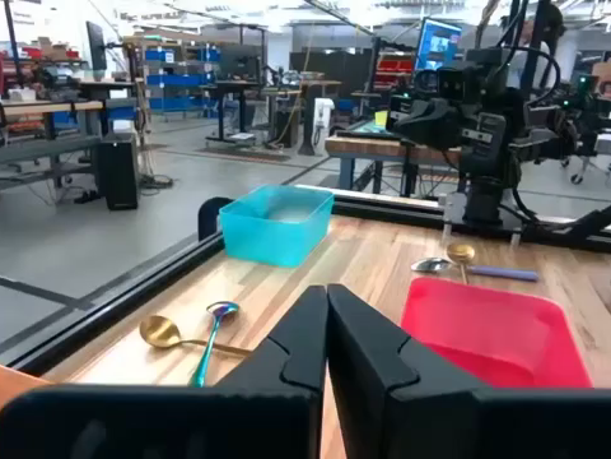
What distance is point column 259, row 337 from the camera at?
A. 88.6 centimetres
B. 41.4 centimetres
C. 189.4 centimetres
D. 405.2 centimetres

B.

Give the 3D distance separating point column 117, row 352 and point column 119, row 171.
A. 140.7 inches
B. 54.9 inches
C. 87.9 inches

A.

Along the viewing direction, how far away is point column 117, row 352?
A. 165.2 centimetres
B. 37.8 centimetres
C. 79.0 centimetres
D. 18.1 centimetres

B.

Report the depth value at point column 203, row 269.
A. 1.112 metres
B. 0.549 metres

B.

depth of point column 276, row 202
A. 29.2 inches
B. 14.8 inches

A.

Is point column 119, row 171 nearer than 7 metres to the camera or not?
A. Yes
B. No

A.

